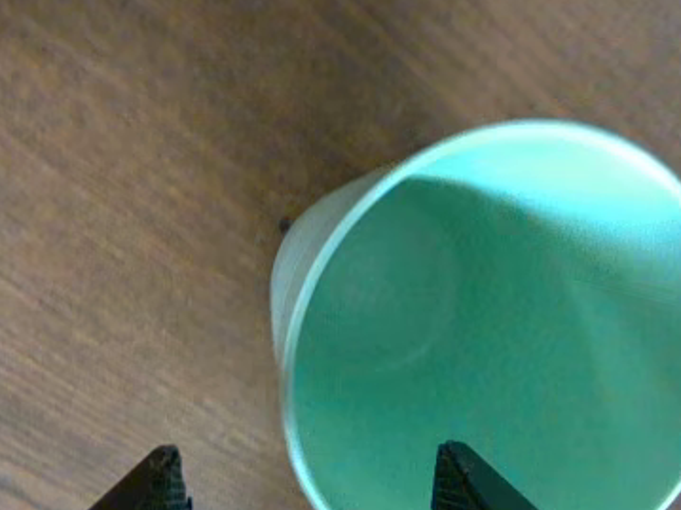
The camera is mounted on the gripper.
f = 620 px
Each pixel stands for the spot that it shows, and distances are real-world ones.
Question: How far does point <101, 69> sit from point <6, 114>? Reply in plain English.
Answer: Point <6, 114> and point <101, 69> sit about 26 mm from each other.

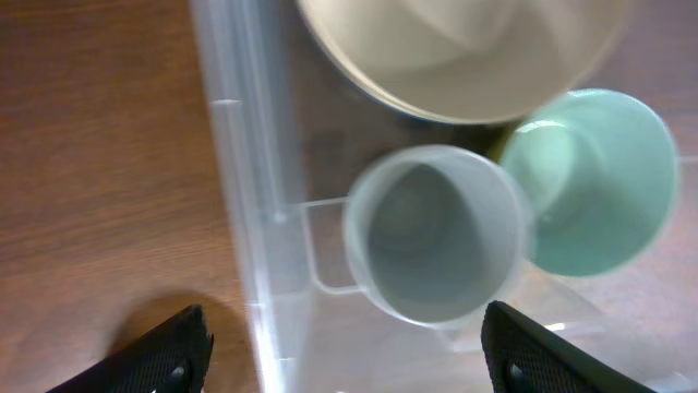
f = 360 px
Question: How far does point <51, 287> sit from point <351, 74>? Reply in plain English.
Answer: Point <351, 74> and point <51, 287> sit about 282 mm from each other.

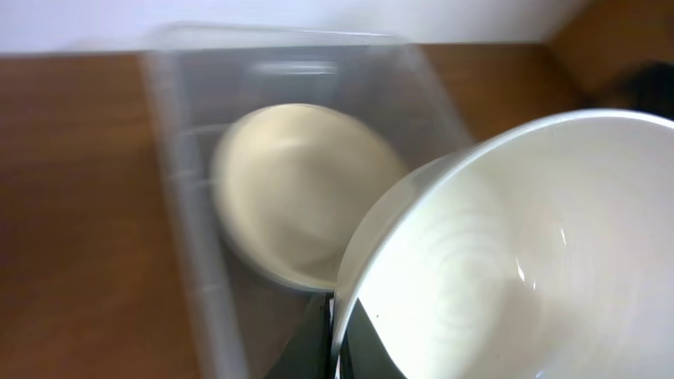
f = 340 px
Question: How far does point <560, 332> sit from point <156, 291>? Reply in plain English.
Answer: Point <156, 291> and point <560, 332> sit about 313 mm from each other.

